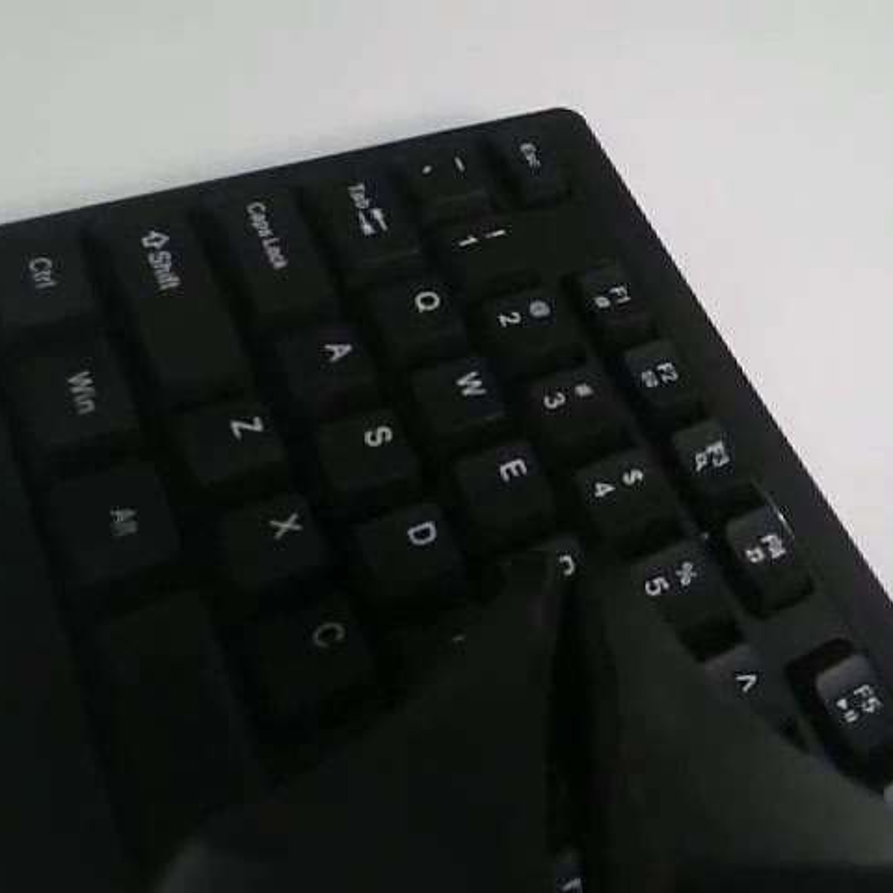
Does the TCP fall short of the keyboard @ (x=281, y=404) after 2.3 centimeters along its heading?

Yes.

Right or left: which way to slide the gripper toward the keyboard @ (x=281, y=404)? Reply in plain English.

Relative to the end effector, the keyboard @ (x=281, y=404) falls on the left.

